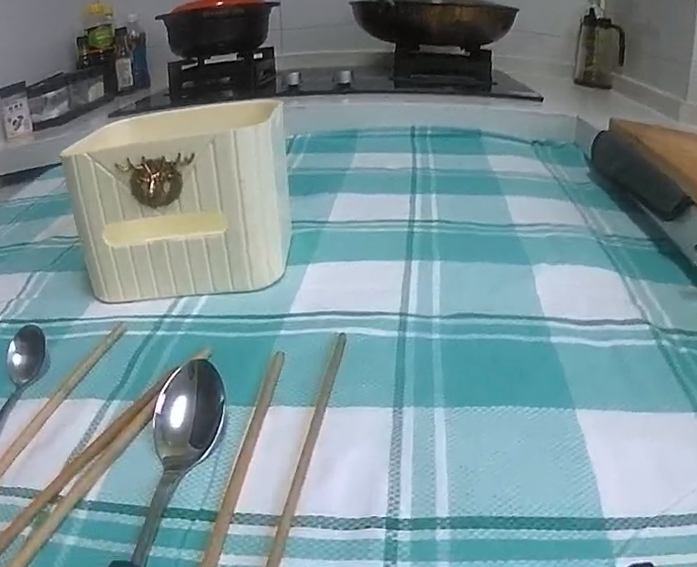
Nearer to camera: the point at (235, 31), or the point at (312, 222)? the point at (312, 222)
In terms of depth, which comes first from the camera: the point at (112, 67) or the point at (208, 469)? the point at (208, 469)
Say how far the point at (112, 67) is from the point at (208, 469). approx. 122.0 centimetres
Camera-to-point at (550, 474) range? approx. 23.9 centimetres
How much distance separates the camera from the point at (632, 127)? approx. 60.5 centimetres
What is the distance between the camera and the point at (594, 451)? approx. 24.9 centimetres
